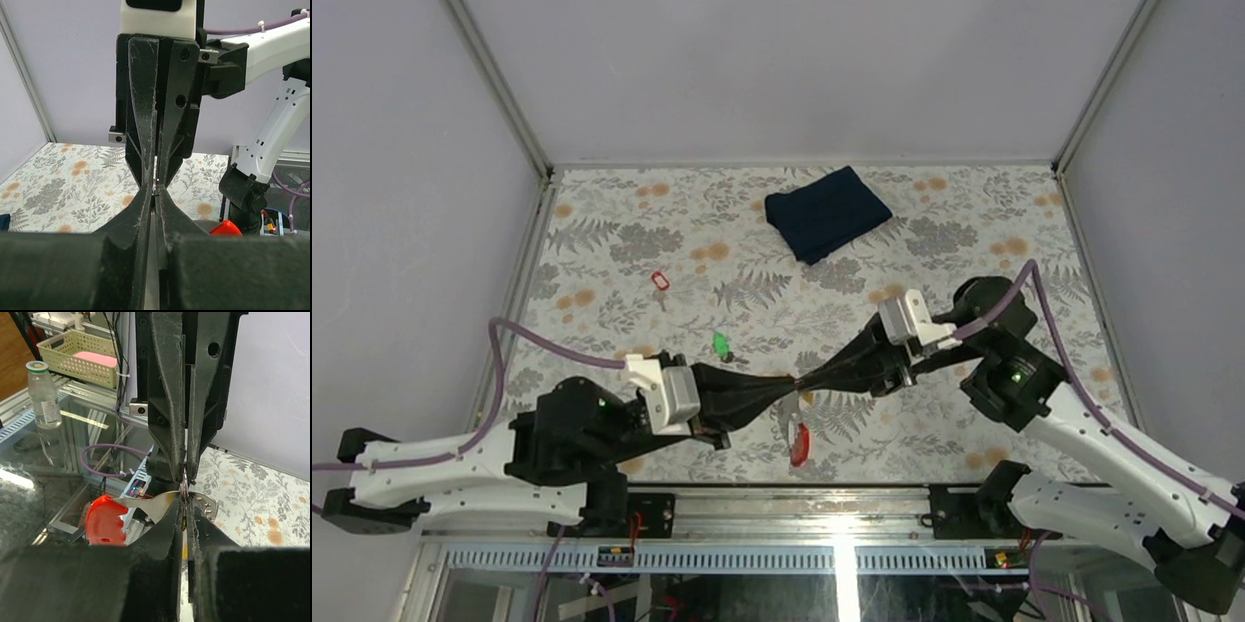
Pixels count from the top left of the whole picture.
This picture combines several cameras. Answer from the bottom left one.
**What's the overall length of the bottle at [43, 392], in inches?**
Estimated 6.8 in.

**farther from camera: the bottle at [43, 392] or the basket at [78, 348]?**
Farther: the basket

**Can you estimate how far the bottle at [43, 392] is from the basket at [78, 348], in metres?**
roughly 0.550 m

